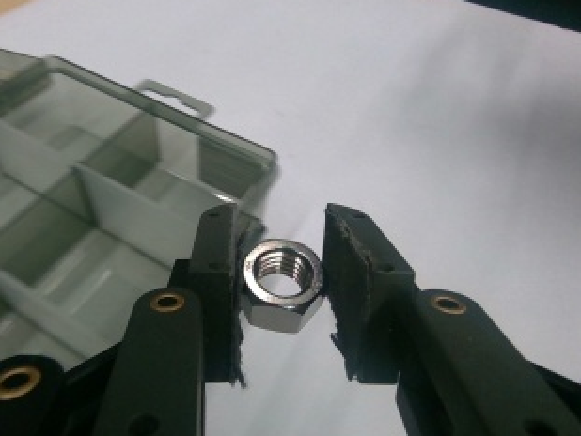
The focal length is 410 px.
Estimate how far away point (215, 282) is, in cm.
7.1
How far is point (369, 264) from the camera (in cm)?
7.2
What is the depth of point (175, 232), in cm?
15.4
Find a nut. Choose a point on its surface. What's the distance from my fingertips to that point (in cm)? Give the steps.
Where the fingertips would meet: at (281, 239), depth: about 11.4 cm
Nut: at (277, 312), depth: about 8.9 cm
Ahead = object depth - fingertip depth = 8.9 - 11.4 = -2.5 cm
Right of the fingertips: about -0.3 cm
Down from the fingertips: about 1.4 cm
Distance = sqrt(ahead^2 + right^2 + down^2) = sqrt((-2.5)^2 + (-0.3)^2 + 1.4^2) = 2.9 cm
